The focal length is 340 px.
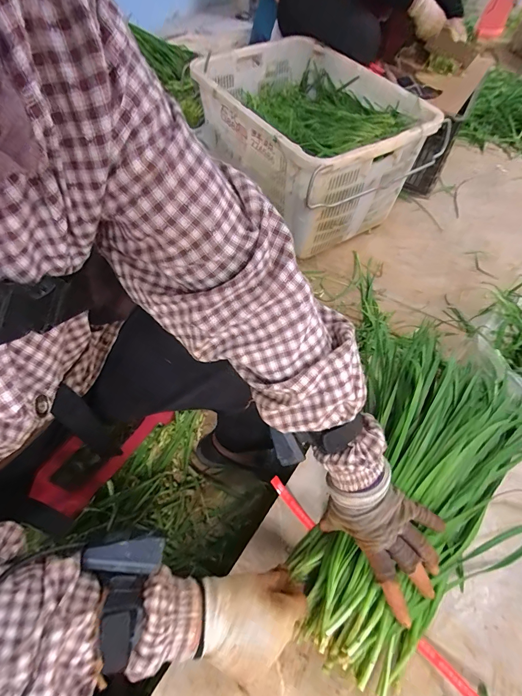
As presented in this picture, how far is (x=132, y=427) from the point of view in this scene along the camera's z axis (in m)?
0.791

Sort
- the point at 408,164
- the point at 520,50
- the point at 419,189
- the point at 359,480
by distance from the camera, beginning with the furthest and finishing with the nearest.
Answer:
the point at 520,50
the point at 419,189
the point at 408,164
the point at 359,480

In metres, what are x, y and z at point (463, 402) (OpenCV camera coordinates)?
(0.297, 0.080, 0.494)

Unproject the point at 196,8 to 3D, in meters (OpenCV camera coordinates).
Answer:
(-0.382, -2.028, 2.013)

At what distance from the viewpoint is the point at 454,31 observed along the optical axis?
1.065 m

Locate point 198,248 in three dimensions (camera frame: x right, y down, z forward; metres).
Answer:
(-0.044, -0.069, 0.236)

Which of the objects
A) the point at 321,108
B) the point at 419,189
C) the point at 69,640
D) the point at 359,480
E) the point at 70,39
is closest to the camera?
the point at 70,39

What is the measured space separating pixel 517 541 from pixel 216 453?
1.647ft

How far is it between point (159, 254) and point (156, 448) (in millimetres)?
630

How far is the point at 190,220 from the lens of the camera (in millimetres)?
224

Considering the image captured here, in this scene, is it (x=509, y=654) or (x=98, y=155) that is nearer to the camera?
(x=98, y=155)

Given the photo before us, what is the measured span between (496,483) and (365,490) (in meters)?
0.234

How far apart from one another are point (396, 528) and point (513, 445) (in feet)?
0.801

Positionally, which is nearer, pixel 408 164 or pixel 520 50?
pixel 408 164

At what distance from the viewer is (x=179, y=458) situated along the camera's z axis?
76.5 cm

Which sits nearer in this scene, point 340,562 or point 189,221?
point 189,221

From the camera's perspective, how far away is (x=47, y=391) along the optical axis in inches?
11.22

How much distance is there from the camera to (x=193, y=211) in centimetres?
22.3

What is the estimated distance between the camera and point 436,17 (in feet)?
3.242

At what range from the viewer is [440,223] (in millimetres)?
1189

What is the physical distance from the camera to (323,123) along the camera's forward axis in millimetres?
991

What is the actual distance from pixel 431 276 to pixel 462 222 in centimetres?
32.3

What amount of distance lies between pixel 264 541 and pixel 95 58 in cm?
47.5
